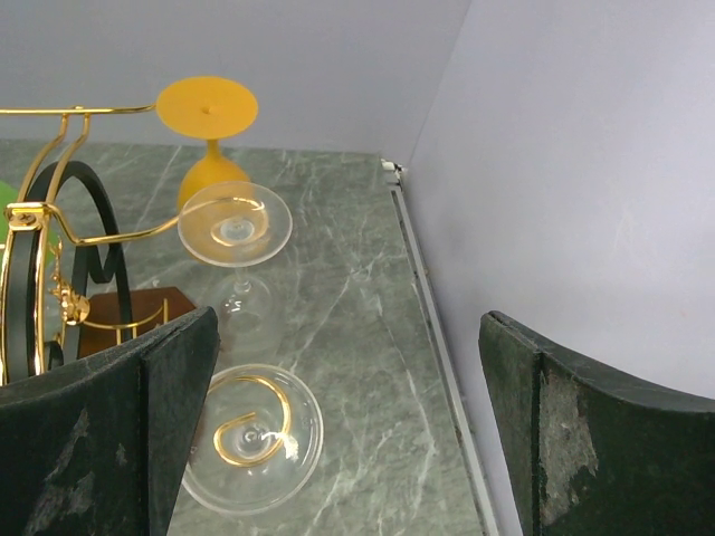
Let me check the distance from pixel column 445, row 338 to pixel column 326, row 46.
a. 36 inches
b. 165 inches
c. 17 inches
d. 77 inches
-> c. 17 inches
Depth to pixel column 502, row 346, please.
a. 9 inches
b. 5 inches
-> b. 5 inches
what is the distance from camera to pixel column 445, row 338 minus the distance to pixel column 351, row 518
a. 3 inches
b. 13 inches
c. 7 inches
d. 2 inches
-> c. 7 inches
